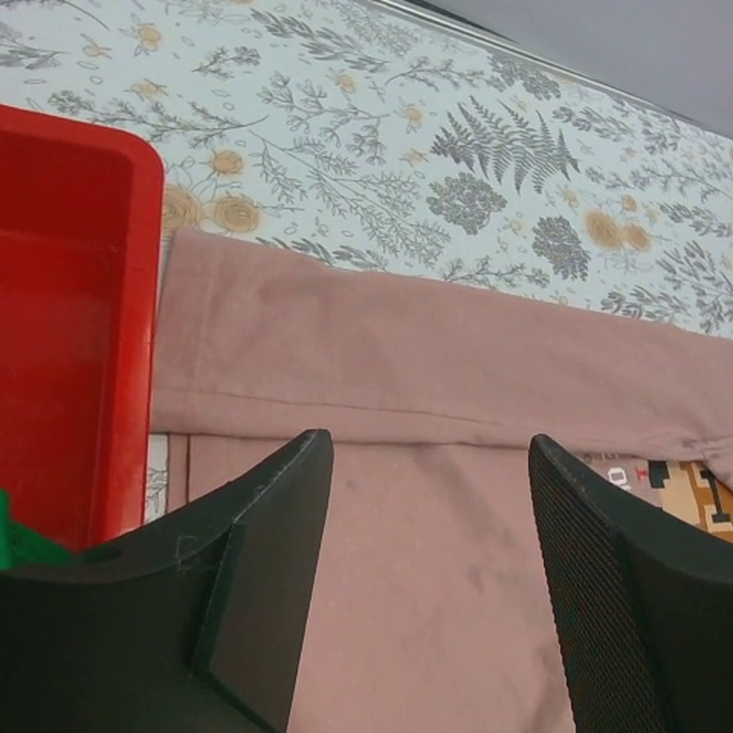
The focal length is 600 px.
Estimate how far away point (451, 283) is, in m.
0.43
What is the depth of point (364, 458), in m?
0.35
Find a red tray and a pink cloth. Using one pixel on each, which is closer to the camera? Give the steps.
Red tray: at (57, 202), depth ≈ 29.3 cm
Pink cloth: at (434, 381), depth ≈ 39.4 cm
Comparison: 29.3 < 39.4
Closer to the camera: red tray
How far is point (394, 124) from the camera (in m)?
0.47
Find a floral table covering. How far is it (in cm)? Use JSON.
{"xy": [345, 133], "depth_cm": 44.0}
